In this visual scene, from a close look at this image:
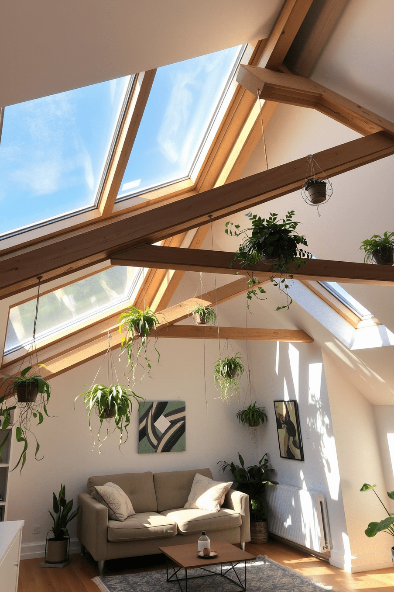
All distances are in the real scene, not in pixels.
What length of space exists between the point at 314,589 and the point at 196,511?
1.80 meters

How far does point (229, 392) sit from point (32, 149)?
17.2ft

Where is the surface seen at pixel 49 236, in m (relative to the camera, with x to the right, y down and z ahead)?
(-1.14, -0.46, 3.58)

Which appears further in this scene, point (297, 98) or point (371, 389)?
point (371, 389)

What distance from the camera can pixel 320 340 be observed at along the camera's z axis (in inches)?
229

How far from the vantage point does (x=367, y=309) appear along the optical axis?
462 centimetres

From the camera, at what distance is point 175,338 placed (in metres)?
7.18

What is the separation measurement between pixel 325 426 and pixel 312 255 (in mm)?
2339

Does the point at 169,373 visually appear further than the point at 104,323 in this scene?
Yes

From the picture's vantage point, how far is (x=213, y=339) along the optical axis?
6852 millimetres

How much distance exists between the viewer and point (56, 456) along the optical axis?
619 centimetres

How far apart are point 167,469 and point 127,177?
4.58 meters

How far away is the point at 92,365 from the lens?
21.8 feet

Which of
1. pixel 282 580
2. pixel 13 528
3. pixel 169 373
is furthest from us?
pixel 169 373

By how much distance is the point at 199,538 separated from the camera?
4914 millimetres

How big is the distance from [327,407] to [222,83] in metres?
3.96

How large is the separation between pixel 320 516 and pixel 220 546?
1411 mm

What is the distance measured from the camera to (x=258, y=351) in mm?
7339

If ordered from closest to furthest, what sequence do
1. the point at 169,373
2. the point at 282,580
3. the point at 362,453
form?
1. the point at 282,580
2. the point at 362,453
3. the point at 169,373

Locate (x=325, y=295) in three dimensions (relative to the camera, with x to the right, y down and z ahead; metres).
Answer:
(1.53, 0.00, 5.49)

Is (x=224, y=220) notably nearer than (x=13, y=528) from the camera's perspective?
No

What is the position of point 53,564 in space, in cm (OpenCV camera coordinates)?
(-170, 317, 541)

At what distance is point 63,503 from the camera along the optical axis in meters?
5.84
